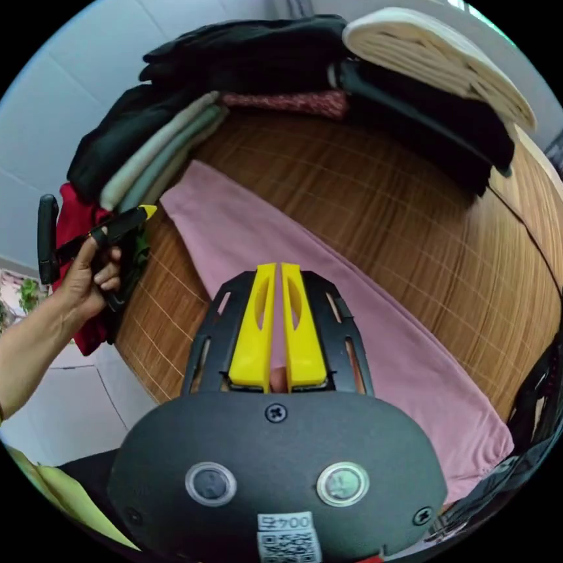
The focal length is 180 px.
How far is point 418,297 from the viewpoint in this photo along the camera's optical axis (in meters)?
0.227

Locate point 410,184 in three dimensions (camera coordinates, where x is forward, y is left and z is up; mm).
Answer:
(249, -232, 171)

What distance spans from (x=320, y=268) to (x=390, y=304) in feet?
0.372

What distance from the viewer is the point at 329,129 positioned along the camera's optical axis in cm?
29.5

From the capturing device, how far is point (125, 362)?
1.042ft

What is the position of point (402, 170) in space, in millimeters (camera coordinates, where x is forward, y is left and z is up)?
(255, -224, 202)

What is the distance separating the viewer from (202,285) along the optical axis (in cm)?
29.9

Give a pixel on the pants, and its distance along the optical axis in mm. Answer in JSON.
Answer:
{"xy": [393, 348], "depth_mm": 214}

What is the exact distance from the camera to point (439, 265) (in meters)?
0.224

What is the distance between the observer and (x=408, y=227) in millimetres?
242

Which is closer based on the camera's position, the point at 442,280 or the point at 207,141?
the point at 442,280

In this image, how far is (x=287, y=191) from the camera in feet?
0.959

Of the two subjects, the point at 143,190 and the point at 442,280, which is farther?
the point at 143,190

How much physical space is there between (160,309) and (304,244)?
0.298 meters

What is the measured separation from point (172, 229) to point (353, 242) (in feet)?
1.148

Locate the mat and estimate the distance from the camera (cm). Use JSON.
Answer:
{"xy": [410, 218], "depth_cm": 24.3}

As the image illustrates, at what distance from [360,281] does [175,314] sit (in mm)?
318

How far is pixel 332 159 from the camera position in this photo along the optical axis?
0.284 m

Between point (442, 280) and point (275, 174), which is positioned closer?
point (442, 280)
